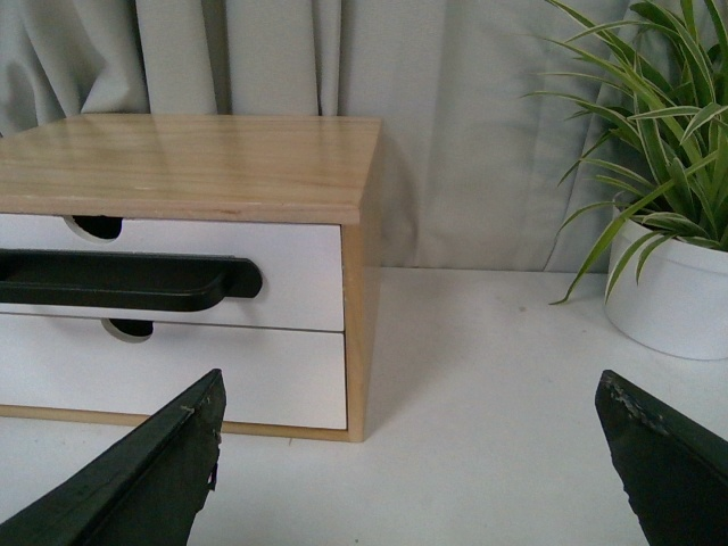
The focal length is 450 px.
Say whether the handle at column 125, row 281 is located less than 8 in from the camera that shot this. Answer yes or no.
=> No.
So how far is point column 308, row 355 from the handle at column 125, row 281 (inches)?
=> Best guess: 5.0 in.
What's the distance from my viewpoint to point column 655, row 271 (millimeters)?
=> I'd estimate 434 mm.
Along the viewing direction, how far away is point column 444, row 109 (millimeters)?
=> It's about 506 mm away.
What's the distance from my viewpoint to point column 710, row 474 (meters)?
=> Approximately 0.071 m.
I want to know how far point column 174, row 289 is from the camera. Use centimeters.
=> That's 26.7 cm.
